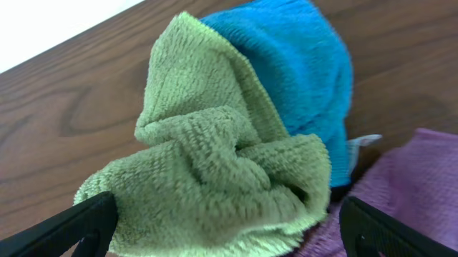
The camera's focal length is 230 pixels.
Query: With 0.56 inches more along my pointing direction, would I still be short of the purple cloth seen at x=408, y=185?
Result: yes
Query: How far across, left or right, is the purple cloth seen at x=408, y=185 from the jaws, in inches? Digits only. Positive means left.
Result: -3.7
